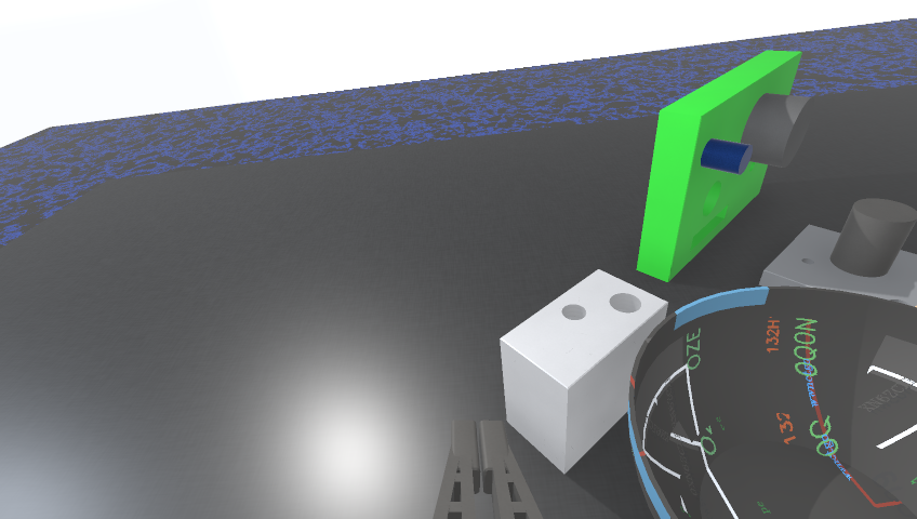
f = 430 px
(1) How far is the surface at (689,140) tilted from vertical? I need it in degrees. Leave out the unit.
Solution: 0
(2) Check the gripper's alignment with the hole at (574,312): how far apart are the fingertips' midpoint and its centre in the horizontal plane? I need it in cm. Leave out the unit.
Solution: 10
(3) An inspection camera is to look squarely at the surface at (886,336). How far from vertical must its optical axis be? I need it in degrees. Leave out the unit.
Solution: 79
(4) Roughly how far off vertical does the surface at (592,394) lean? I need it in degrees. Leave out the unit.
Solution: 0
